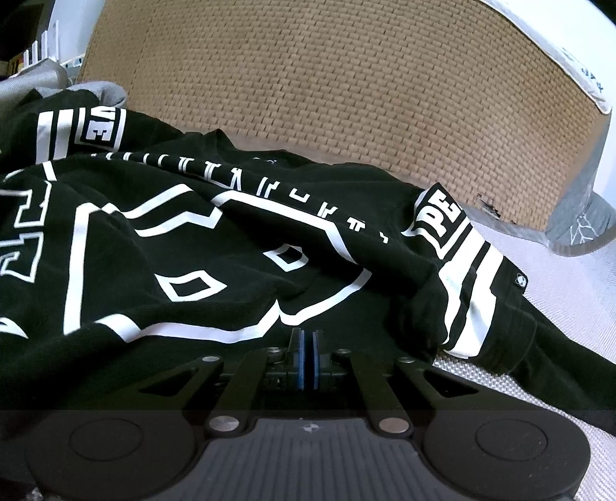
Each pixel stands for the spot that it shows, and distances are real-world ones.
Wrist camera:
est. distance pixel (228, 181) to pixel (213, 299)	9.4 cm
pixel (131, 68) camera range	38.8 cm
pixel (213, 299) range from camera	15.3 cm
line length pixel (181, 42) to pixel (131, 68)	12.7 cm
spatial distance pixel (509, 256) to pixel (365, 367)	30.2 cm
